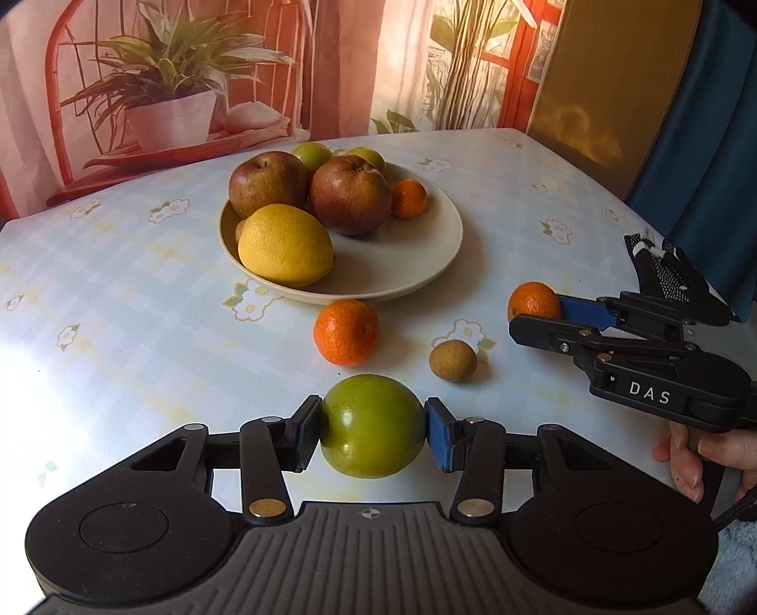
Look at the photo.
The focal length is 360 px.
[request] If a fog effect that thickens with distance were added to this image, which of the small brown fruit located at 453,360 or the green apple would stay more clearly visible?
[reply] the green apple
[request] Suppose the small mandarin located at 409,198 gets towed away from the black glove. Which side of the small mandarin located at 409,198 is at the back, left or right?
[reply] right
[request] If an object at the centre and the black glove were listed from right to left, would the black glove be listed before or after the centre object?
[reply] before
[request] If the camera faces along -z, as in OpenGL, which would have the smaller z coordinate, the loose mandarin located at 347,331 or the green apple?
[reply] the loose mandarin
